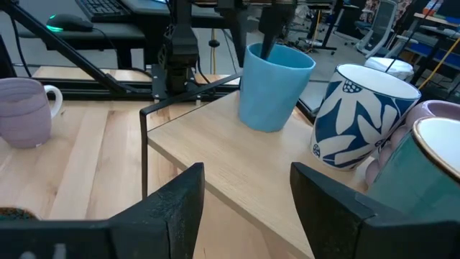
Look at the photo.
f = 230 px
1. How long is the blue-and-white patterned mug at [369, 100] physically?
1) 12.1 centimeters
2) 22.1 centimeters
1
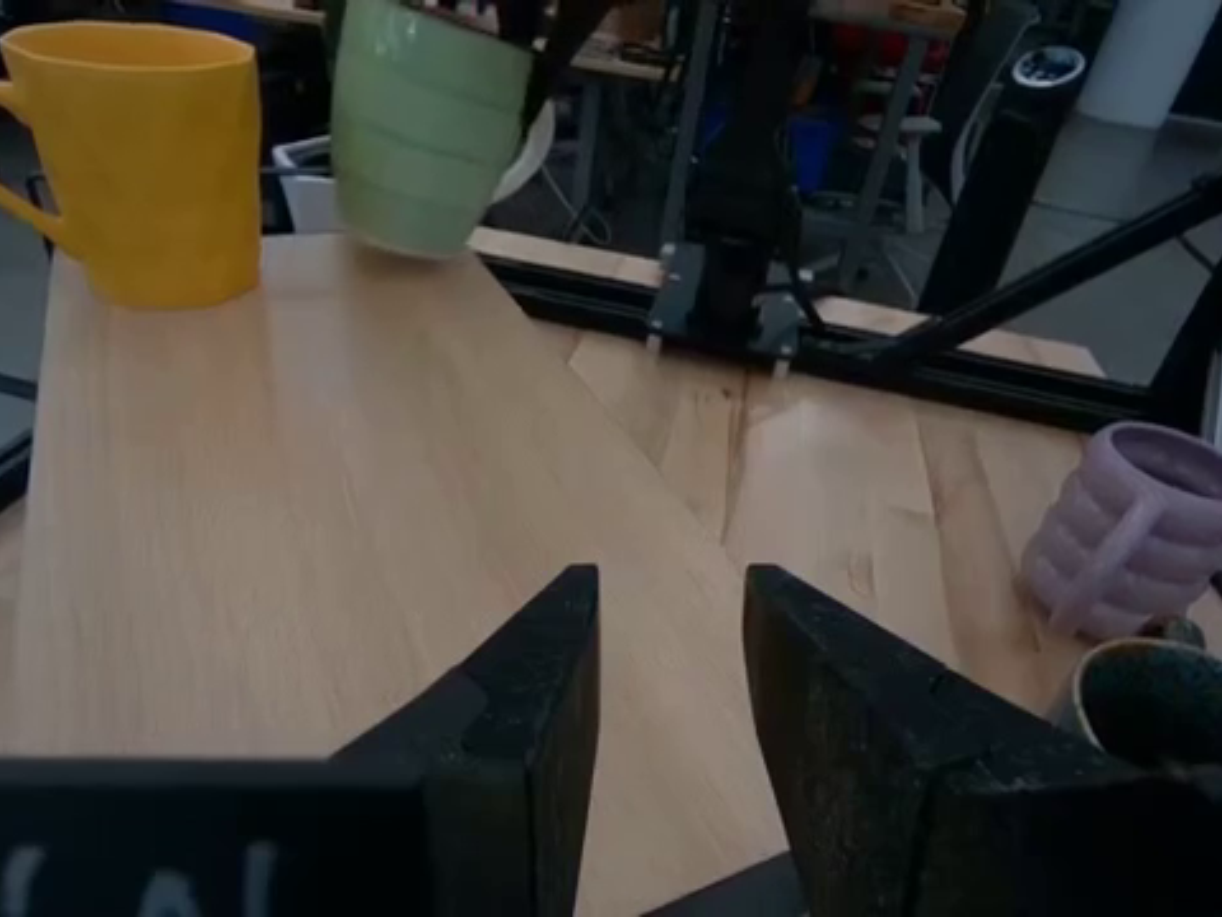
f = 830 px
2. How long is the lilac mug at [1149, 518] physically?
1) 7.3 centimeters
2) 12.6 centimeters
2
